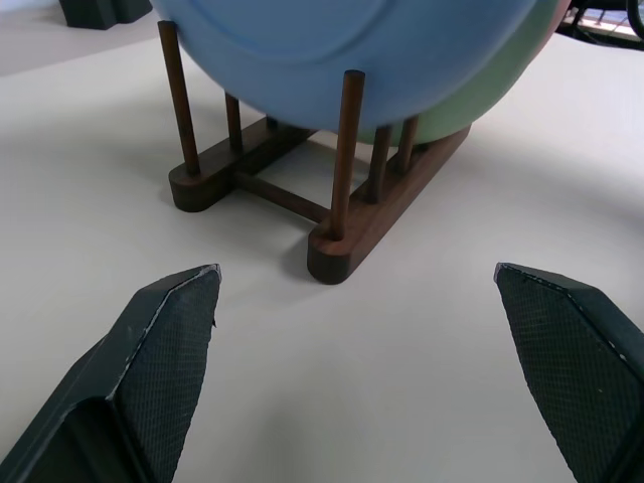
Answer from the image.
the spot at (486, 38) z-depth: 13.6 cm
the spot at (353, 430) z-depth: 13.6 cm
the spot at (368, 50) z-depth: 14.2 cm
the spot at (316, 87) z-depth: 16.4 cm
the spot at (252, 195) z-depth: 24.8 cm
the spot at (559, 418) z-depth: 7.7 cm
